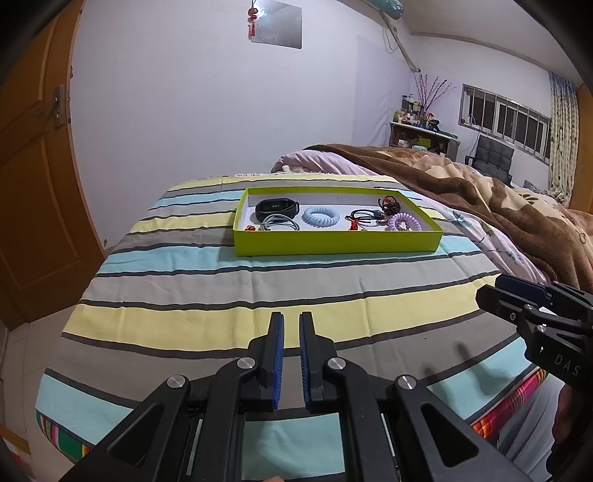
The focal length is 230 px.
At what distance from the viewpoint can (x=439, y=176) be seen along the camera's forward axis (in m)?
0.703

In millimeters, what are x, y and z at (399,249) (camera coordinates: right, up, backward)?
(138, 12, -276)

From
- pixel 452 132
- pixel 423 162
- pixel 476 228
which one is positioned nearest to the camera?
pixel 476 228

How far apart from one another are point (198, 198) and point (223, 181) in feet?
0.343

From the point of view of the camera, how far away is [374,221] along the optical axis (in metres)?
0.342

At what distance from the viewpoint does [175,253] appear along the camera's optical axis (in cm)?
26.3

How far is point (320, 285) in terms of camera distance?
0.749ft

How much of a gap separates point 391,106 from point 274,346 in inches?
106.76

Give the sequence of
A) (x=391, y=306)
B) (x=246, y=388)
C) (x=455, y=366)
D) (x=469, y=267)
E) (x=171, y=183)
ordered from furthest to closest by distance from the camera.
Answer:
(x=171, y=183) → (x=469, y=267) → (x=391, y=306) → (x=455, y=366) → (x=246, y=388)

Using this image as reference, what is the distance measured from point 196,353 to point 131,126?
125.7 centimetres

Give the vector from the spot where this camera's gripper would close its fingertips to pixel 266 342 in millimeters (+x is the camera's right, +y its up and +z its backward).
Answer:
(-11, 0, 40)

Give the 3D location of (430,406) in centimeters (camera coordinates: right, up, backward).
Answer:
(4.1, -4.4, -4.8)

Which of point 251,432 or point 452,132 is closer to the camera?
point 251,432

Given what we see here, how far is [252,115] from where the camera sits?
1.197 m

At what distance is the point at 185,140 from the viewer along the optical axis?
3.411 feet

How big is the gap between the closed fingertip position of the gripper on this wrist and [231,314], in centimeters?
8.6

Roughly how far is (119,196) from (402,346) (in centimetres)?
137.5

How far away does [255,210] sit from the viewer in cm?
32.8

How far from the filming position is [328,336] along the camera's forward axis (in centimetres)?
17.8

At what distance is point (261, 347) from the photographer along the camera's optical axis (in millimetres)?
87

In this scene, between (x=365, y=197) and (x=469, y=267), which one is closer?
(x=469, y=267)

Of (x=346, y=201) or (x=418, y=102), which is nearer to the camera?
(x=346, y=201)

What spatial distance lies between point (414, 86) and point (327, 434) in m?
3.126

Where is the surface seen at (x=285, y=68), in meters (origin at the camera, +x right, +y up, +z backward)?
(-0.056, 1.260, -1.118)

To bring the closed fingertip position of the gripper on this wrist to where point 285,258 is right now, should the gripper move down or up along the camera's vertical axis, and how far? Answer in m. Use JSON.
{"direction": "up", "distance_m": 0.036}

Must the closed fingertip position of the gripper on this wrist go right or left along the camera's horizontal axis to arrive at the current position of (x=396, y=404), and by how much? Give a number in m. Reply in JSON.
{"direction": "right", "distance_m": 0.032}

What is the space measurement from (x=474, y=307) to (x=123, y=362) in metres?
0.356
